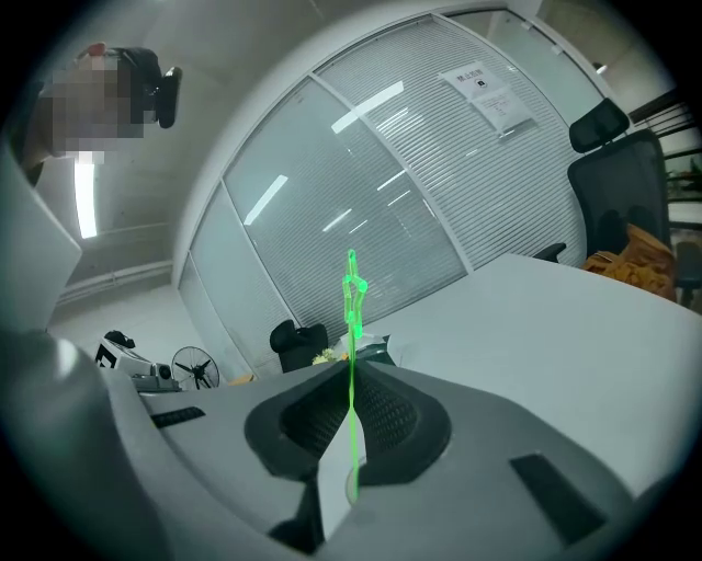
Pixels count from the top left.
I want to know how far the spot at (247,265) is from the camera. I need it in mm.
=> Roughly 1158mm.
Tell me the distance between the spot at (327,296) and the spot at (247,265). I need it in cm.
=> About 71.8cm, straight-line.
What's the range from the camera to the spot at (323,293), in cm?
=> Looks like 99.0cm.
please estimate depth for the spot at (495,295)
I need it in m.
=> Estimated at 0.421m.
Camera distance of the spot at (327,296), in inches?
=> That's 38.8in.
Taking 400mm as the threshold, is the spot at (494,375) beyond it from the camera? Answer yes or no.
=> no
